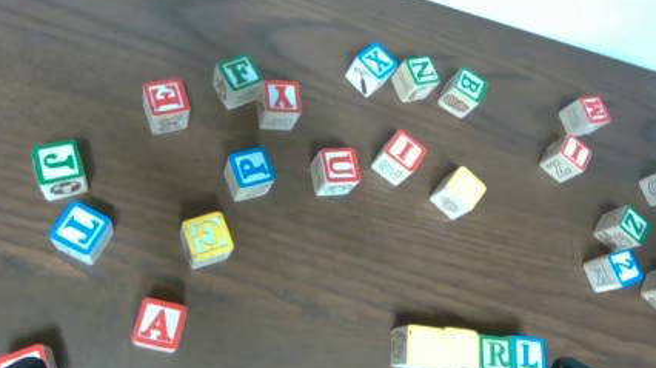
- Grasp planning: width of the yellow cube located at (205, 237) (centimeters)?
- 3.4 centimeters
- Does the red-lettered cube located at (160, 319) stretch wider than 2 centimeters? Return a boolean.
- True
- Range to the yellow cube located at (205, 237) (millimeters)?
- 358 millimeters
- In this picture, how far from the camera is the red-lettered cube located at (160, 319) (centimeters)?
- 33.3 centimeters
